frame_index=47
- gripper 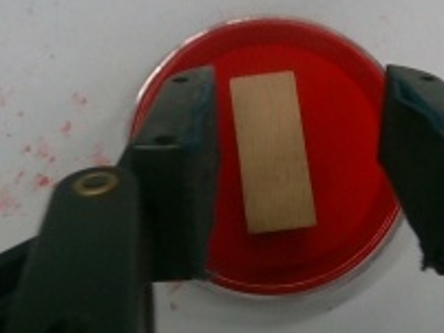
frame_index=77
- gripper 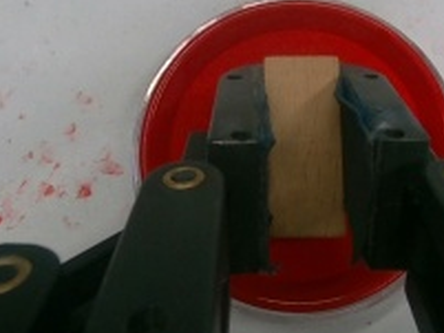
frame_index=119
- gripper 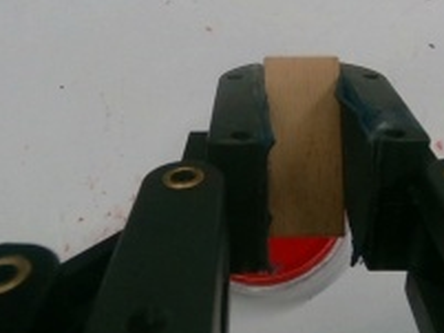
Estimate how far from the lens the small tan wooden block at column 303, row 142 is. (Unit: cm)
Roughly 9.9 cm from the viewpoint.
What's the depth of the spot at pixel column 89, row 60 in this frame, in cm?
Roughly 26.6 cm from the viewpoint.
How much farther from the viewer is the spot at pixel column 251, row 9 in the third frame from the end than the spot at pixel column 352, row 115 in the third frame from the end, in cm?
Just about 2.1 cm.
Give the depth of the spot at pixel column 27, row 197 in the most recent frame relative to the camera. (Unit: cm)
About 24.3 cm from the camera.
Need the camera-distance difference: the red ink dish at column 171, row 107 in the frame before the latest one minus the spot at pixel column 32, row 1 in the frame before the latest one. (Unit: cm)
That's about -2.3 cm.
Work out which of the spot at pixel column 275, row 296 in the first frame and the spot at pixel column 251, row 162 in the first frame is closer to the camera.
The spot at pixel column 251, row 162 in the first frame is nearer.
